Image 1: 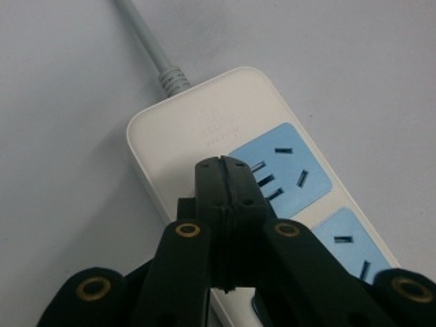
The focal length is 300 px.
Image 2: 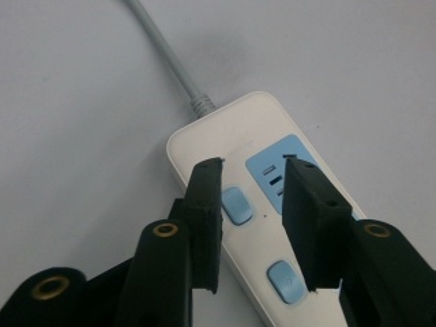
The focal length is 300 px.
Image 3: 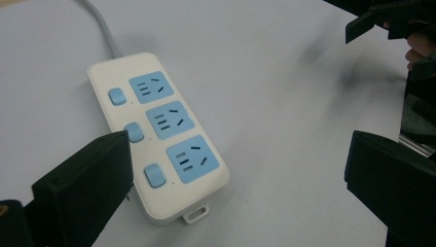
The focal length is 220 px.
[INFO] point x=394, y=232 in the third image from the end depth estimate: 16 centimetres.
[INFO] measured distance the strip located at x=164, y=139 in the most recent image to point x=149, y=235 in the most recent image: 8 centimetres.
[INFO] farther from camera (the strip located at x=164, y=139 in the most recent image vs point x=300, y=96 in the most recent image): Point x=300, y=96 in the most recent image.
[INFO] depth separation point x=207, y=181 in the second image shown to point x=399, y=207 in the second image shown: 9 centimetres.
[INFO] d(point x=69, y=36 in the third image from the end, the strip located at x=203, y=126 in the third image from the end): 10 centimetres.
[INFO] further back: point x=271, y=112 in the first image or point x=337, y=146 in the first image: Point x=337, y=146 in the first image.
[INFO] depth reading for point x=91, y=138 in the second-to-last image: 18 centimetres.
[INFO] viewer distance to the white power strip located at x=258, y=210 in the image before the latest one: 15 centimetres.
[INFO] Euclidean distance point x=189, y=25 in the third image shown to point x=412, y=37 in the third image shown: 30 centimetres.
